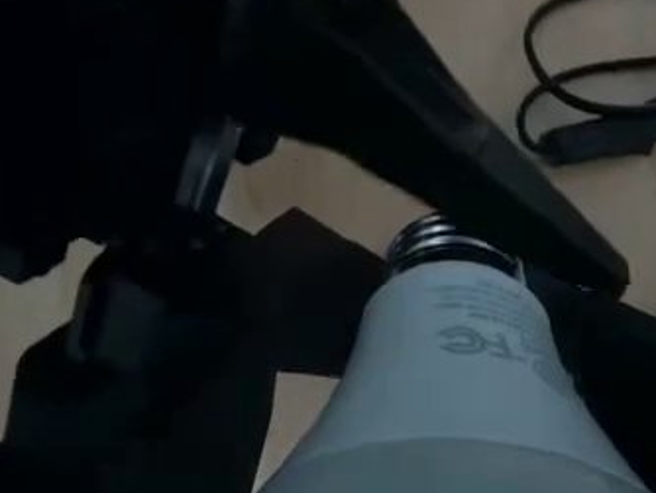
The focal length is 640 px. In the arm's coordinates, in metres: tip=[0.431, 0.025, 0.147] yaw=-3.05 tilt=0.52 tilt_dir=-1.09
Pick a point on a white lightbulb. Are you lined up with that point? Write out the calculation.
White lightbulb: at (464, 385)
Where the gripper would land: (425, 310)
Error right in the picture ≈ 0.009 m
Error up in the picture ≈ -0.006 m
Picture right, in the arm's axes = (cos(yaw), sin(yaw)) = (cos(-3.05), sin(-3.05)) = (-0.996, -0.091)
Picture up, in the arm's axes = (-sin(yaw), cos(yaw)) = (0.091, -0.996)
Move = error right × picture right + error up × picture up = 0.009 × (-0.996, -0.091) + (-0.006) × (0.091, -0.996) = (-0.010, 0.005) m
Target = tip + move = (0.431, 0.025) + (-0.010, 0.005) = (0.421, 0.030) m
Distance to move = √((-0.010)² + 0.005²) = 0.011 m
Lined up (within 0.02 m)? 0.011 < 0.02, so yes
